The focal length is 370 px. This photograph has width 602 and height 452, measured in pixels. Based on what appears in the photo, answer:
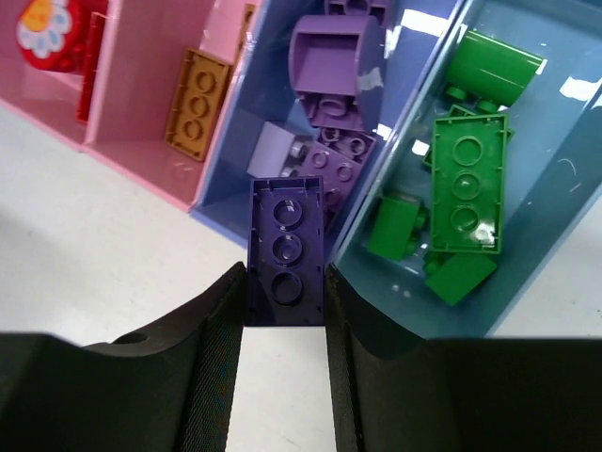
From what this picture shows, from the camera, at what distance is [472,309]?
0.182 m

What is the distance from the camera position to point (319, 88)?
16.8 cm

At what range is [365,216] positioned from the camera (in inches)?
6.70

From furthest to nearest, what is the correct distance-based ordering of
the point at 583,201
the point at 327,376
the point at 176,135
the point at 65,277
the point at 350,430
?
the point at 65,277
the point at 327,376
the point at 176,135
the point at 583,201
the point at 350,430

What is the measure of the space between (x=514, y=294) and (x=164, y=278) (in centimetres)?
25.2

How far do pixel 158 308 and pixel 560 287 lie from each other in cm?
29.0

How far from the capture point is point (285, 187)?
16.1 cm

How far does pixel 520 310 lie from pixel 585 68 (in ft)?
0.432

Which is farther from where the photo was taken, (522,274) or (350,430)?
(522,274)

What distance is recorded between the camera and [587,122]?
0.169m

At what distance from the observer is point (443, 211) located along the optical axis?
0.179 metres

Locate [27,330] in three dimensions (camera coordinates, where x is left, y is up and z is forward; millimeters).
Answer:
(287, -103, 382)

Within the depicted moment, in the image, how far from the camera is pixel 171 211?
11.17 inches

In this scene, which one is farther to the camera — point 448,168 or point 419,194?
point 419,194

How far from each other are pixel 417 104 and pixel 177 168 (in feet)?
0.476

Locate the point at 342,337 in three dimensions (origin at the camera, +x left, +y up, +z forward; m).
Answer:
(-0.009, -0.024, 0.082)

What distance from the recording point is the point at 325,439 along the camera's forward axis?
28.7 centimetres
